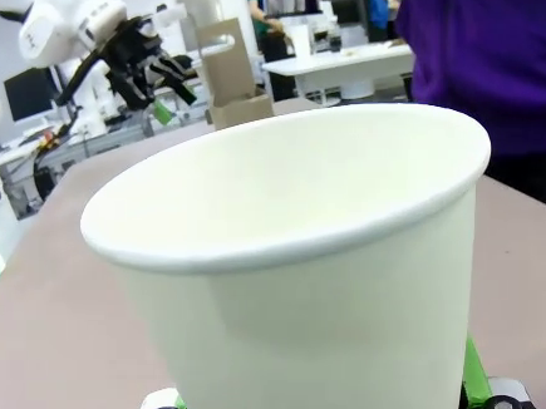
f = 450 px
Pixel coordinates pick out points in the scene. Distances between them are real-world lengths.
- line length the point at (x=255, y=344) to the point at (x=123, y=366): 28.7 centimeters
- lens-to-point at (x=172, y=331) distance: 7.1 centimeters
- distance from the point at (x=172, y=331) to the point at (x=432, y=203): 4.5 centimeters
